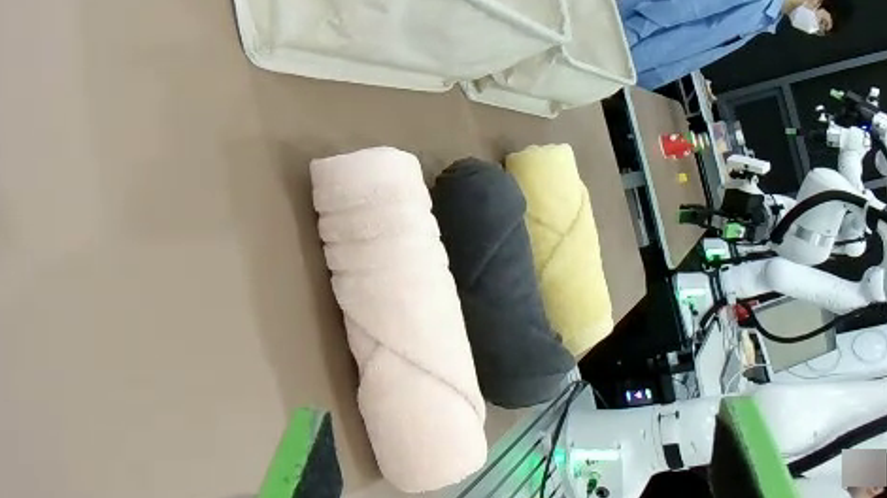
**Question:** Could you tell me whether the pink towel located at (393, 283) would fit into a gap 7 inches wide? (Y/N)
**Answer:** Y

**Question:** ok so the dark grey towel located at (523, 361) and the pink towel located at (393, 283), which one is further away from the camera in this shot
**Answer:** the dark grey towel

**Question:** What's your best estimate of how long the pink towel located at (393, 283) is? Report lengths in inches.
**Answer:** 8.3 inches

